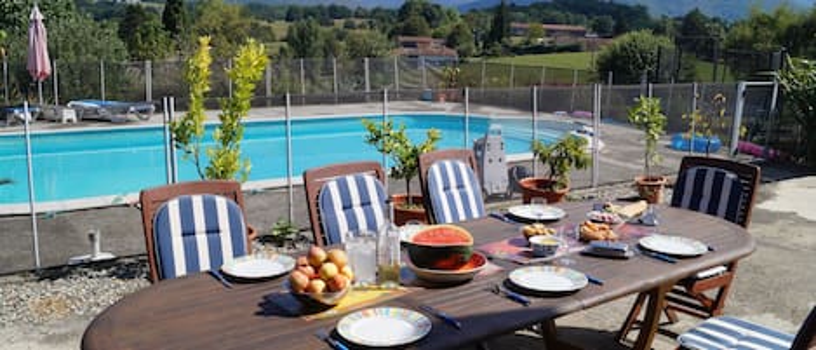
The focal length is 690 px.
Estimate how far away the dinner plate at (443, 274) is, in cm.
249.2
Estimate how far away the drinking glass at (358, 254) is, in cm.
250.0
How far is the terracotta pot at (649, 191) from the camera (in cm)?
707.0
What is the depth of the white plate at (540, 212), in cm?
354.5
